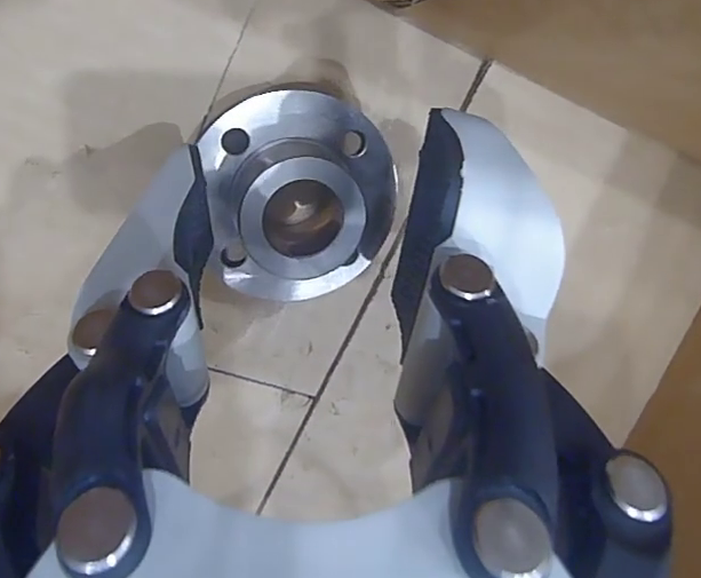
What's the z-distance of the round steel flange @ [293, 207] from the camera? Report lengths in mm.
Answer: About 133 millimeters.
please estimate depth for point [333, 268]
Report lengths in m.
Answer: Depth: 0.140 meters.
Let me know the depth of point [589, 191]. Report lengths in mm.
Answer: Depth: 162 millimeters.
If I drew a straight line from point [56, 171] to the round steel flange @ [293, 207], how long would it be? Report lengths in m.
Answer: It's about 0.058 meters.
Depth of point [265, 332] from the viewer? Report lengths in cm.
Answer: Approximately 15.7 centimeters.
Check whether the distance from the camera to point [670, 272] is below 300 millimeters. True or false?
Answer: True.
